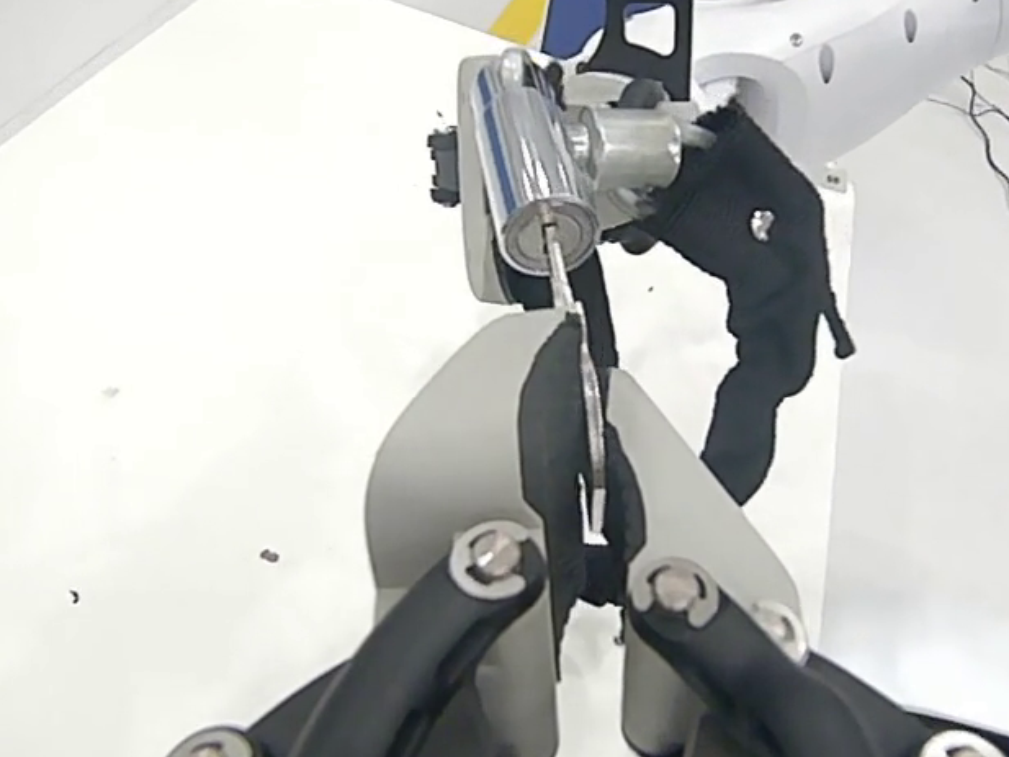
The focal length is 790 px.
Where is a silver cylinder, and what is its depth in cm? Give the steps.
Pixel: (535, 188)
Edges: (483, 177), (570, 149)
Apparent size = sqrt((570 - 483)^2 + (177 - 149)^2) = 91 px
True size: about 1.8 cm
Depth = focal length * true size / apparent size = 790 * 1.8 / 91 = 15.6 cm
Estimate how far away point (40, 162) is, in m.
0.511
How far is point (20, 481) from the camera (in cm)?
38.3
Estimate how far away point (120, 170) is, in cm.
52.3
